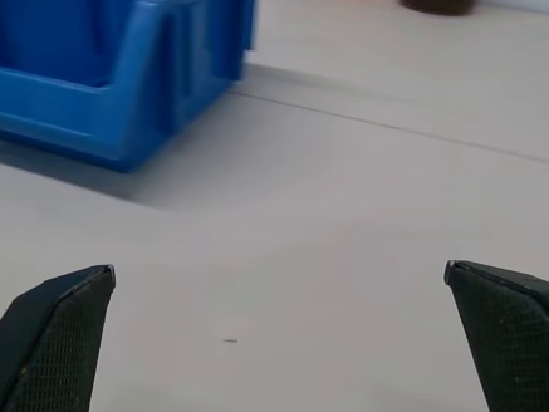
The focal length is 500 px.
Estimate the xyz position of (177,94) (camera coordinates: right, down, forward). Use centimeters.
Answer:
(-4.5, -5.1, 22.9)

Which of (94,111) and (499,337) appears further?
(94,111)

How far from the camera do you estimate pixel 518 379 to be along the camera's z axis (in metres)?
0.080

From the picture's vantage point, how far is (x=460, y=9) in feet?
1.741

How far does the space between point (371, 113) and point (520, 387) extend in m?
0.250

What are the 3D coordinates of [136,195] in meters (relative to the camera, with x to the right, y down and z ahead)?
(-0.065, -0.005, 0.229)

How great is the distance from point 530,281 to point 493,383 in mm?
19

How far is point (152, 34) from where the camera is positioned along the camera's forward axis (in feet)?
0.672

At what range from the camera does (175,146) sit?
26.5 centimetres

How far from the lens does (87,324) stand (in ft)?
0.275

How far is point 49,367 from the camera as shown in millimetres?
66

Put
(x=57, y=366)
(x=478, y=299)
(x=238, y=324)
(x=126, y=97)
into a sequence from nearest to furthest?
(x=57, y=366), (x=478, y=299), (x=238, y=324), (x=126, y=97)

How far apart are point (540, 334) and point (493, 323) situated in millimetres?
13

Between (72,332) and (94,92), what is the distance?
15.3cm

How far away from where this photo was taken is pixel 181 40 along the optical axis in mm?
226

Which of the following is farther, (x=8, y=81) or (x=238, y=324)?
(x=8, y=81)

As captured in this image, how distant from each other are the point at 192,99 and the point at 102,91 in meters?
0.054

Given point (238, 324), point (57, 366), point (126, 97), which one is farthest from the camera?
point (126, 97)

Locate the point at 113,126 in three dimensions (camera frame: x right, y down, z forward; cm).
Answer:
(-6.7, -3.3, 20.3)

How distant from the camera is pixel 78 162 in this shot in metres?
0.244

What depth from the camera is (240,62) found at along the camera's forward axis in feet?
0.956

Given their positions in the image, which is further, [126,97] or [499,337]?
[126,97]

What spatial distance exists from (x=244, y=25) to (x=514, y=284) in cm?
23.7
